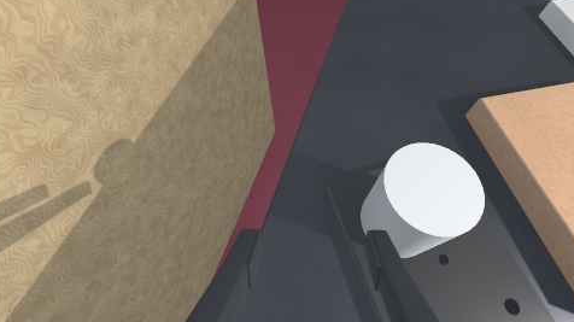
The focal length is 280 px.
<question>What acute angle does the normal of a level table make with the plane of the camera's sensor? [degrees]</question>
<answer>63 deg</answer>
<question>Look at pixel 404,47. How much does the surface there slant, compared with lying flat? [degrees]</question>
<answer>0 deg</answer>
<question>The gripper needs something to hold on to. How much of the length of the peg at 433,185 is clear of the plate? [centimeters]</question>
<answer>6 cm</answer>
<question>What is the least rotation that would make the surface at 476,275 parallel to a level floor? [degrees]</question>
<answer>0 deg</answer>
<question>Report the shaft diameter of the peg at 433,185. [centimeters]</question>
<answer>5 cm</answer>
